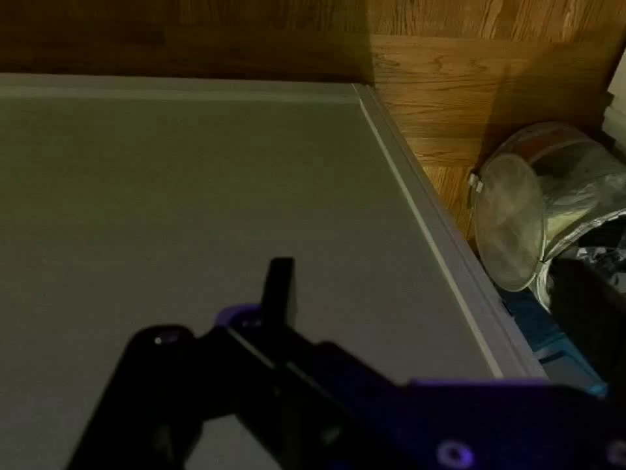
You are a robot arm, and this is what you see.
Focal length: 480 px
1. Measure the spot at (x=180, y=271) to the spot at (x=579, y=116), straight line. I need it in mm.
1422 mm
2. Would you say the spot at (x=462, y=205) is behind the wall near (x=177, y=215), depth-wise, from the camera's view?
yes
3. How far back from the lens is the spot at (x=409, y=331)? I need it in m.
0.656 m
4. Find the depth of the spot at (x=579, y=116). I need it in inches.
60.6 in
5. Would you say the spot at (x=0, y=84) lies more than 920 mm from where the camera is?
yes
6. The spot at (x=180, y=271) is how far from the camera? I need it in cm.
72.7 cm
